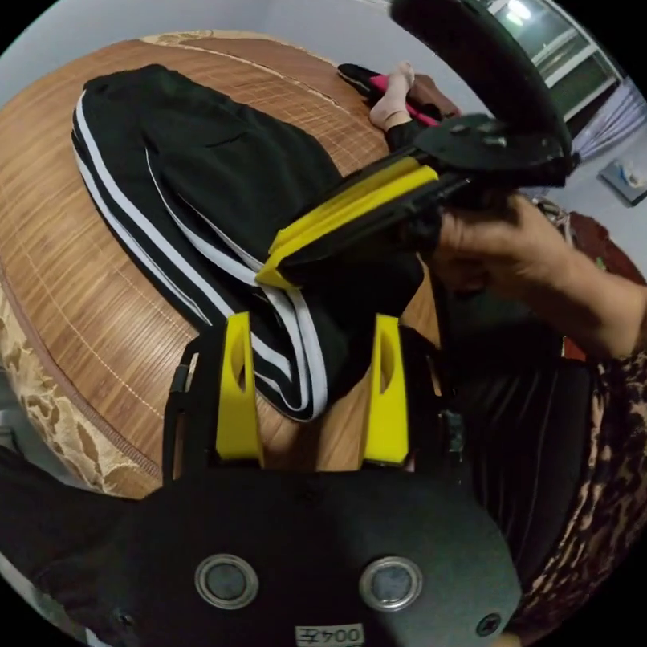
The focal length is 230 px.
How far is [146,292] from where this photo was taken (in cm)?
17.3

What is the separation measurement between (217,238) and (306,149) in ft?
0.746

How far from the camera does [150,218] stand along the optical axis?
0.552ft

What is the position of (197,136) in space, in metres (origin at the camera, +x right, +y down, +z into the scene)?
(-0.155, -0.235, 0.197)

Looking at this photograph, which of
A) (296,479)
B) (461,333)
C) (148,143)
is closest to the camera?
(296,479)

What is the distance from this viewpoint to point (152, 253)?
16.7 cm

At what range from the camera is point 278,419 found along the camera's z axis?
0.655 feet

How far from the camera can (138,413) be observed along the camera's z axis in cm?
14.2

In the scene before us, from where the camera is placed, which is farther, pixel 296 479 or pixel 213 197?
pixel 213 197

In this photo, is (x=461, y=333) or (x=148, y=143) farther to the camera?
(x=461, y=333)

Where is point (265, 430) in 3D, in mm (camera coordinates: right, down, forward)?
(-52, 99, 191)

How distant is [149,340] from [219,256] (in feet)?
0.325

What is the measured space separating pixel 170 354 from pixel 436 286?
41.8 centimetres

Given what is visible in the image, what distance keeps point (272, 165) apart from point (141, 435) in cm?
32.3

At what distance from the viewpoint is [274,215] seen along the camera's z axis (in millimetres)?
229

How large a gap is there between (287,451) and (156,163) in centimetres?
34.8

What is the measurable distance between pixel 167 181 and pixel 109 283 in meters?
0.123

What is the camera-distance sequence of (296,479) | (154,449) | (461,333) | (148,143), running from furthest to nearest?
(461,333), (148,143), (154,449), (296,479)

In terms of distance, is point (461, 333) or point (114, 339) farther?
point (461, 333)

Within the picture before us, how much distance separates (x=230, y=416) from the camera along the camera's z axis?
0.070m

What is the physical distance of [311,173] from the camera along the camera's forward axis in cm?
27.4

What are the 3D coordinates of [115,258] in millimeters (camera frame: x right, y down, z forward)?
(-208, -65, 162)

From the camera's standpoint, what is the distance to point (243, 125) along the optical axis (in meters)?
0.234
